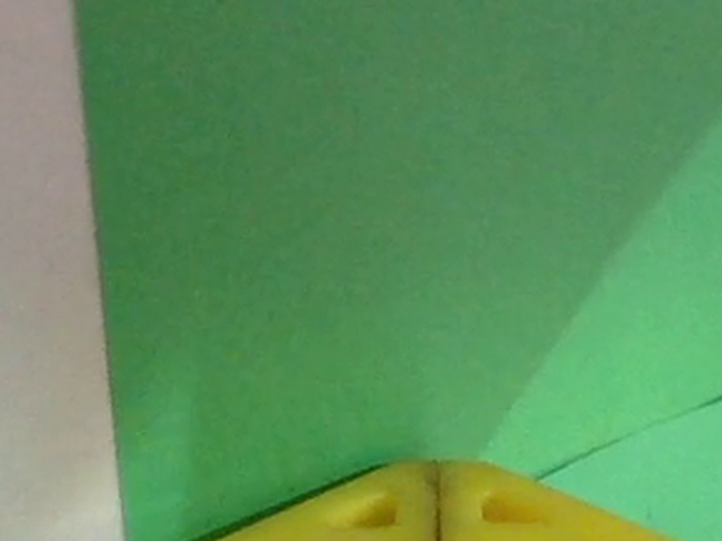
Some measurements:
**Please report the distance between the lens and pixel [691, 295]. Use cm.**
Approx. 12.3 centimetres

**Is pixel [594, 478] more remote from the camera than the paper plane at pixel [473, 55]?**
Yes

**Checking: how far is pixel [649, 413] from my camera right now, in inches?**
Approx. 4.8 inches

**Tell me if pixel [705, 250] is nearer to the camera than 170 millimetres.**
Yes

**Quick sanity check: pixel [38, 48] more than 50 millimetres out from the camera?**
Yes

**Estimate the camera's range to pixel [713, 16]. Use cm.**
Approx. 11.0 centimetres

